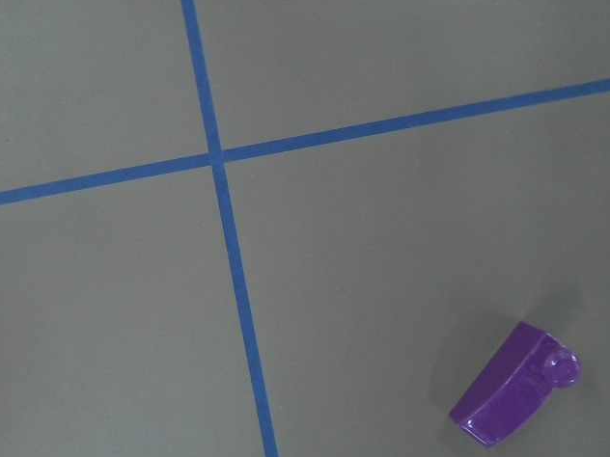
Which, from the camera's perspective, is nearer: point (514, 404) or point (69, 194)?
point (514, 404)

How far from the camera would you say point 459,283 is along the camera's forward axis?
13.93 inches

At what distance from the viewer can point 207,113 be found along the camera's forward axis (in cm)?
35.1

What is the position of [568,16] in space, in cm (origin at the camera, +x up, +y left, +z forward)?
(16.8, -20.8, 35.4)

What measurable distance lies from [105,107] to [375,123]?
0.693 feet

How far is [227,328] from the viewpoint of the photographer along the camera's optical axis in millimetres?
352

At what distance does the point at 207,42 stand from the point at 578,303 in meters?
0.36

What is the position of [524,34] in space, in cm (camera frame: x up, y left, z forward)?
(15.4, -17.3, 35.4)

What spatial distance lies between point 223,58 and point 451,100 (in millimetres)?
181

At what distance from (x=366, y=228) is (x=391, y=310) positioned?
0.07 m

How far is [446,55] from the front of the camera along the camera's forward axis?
353 mm

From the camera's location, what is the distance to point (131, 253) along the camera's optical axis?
0.35 m

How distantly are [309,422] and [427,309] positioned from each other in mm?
128

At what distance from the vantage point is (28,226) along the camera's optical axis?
1.149 feet

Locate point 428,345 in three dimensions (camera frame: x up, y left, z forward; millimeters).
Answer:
(-93, -97, 354)

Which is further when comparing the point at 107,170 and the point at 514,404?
the point at 107,170

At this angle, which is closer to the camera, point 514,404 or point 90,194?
point 514,404

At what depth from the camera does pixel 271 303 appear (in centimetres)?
35.2

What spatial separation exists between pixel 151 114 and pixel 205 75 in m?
0.05

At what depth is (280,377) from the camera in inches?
13.87

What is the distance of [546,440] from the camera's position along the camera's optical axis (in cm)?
35.6
